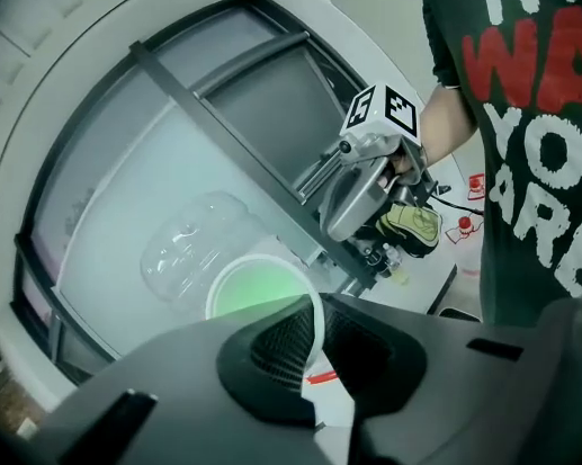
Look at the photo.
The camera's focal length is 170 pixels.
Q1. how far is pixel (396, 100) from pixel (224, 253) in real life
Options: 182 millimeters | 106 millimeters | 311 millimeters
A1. 311 millimeters

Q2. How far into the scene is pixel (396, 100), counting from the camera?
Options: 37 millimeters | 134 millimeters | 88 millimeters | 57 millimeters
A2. 134 millimeters

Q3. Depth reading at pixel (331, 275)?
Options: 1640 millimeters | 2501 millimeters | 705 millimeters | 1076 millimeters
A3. 1076 millimeters

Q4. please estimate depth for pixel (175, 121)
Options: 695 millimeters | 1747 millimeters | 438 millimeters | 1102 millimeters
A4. 695 millimeters

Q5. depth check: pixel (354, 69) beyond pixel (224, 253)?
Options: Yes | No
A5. Yes

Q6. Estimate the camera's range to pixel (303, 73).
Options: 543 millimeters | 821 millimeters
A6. 821 millimeters

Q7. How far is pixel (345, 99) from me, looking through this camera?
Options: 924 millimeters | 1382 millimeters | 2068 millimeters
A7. 924 millimeters

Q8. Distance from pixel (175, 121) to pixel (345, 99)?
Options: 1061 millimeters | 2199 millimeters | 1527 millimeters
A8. 1061 millimeters

